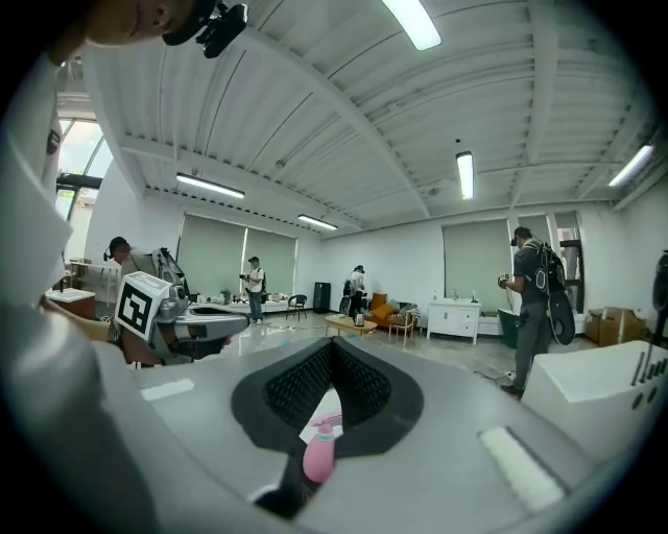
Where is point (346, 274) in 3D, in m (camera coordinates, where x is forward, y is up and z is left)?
(5.027, -0.332, -0.357)

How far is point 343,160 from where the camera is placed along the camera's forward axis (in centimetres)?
206.9

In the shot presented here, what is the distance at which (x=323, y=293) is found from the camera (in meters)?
5.190

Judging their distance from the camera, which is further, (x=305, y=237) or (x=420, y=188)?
(x=305, y=237)

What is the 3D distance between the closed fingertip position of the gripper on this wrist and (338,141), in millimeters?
2284

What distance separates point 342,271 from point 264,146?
4.040 metres

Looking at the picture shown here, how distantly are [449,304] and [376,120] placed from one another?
3.240m

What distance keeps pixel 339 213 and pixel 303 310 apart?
3359 millimetres

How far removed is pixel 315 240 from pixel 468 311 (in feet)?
16.169

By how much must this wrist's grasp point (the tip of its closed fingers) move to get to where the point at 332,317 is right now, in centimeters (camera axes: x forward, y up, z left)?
(282.6, -96.8, 4.0)

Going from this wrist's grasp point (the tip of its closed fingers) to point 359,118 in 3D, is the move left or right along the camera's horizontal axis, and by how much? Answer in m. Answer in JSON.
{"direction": "right", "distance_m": 0.256}

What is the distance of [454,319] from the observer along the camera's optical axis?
2533 mm

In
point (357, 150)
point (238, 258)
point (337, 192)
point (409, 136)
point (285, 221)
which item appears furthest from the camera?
point (285, 221)

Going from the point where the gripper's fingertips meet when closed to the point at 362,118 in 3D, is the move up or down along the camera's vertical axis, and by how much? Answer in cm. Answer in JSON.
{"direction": "up", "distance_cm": 157.7}

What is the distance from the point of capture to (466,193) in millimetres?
1938

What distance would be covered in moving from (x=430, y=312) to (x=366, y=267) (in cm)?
217.0

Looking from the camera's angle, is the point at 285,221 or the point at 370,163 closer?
the point at 370,163

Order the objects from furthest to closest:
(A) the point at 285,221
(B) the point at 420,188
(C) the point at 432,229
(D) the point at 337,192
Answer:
(A) the point at 285,221 > (C) the point at 432,229 > (D) the point at 337,192 > (B) the point at 420,188

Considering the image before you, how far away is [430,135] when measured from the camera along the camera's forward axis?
1406mm

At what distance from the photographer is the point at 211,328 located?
16.4 cm

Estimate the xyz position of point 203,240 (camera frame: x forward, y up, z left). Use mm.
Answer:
(3454, 642, 3505)

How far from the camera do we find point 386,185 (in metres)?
2.620

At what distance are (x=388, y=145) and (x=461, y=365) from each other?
124.95 inches

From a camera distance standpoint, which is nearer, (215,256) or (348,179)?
(348,179)

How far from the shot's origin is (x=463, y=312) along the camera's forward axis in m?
2.434

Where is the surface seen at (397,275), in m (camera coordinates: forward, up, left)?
(3.965, -0.299, -1.633)

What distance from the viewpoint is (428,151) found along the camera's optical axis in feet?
5.531
